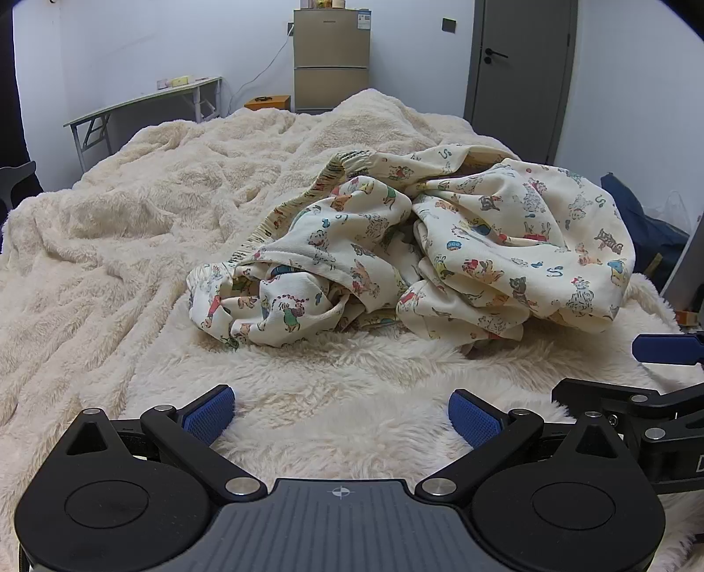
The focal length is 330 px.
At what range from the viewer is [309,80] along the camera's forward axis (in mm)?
1398

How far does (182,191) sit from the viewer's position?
0.608 meters

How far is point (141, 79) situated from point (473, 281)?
2.495 meters

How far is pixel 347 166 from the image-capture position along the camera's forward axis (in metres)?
0.282

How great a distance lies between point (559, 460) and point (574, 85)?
266.7 centimetres

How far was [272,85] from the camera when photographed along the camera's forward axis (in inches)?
66.18

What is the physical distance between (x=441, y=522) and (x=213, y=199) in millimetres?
677

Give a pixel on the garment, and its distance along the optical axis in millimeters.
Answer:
(440, 255), 214 millimeters

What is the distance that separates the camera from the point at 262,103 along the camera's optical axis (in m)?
1.524

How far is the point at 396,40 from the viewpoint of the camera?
1.505 m

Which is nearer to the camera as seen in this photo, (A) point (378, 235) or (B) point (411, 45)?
(A) point (378, 235)

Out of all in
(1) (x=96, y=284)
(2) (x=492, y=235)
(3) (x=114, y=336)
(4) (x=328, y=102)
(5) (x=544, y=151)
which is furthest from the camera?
(5) (x=544, y=151)

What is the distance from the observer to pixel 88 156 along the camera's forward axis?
1572 mm

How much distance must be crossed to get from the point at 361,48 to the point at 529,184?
1.642 metres

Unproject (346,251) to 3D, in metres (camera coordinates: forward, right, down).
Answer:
(0.229, 0.001, -0.045)

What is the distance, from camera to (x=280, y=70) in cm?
161.9

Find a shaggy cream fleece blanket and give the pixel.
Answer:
(132,229)

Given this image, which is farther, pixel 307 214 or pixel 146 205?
pixel 146 205

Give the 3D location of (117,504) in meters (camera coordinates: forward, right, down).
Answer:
(0.048, -0.047, 0.039)
